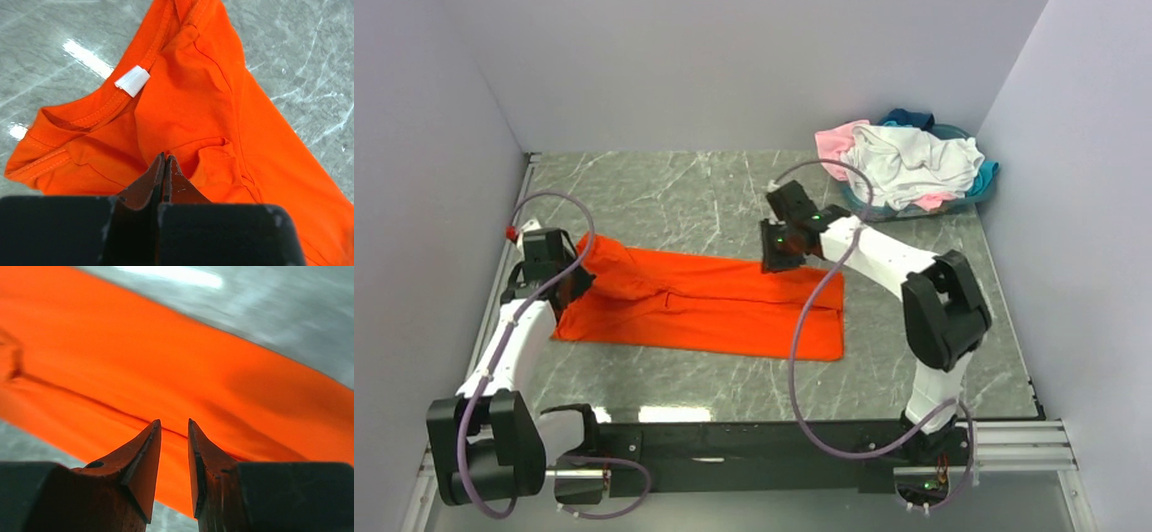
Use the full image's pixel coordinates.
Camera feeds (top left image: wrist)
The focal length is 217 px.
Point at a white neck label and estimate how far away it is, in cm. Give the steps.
Pixel: (133, 79)
Opposite edges: (123, 90), (145, 69)
Span in pixels = √((145 − 123)² + (90 − 69)²) = 30 px
Physical span ≈ 2.8 cm
Distance = focal length × physical span ÷ span in pixels = 217 × 2.8 ÷ 30 = 20.3 cm
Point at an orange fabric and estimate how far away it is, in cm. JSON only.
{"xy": [221, 100], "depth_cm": 24.1}
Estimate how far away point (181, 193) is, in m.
0.08
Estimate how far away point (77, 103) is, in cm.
20.5
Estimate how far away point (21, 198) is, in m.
0.03
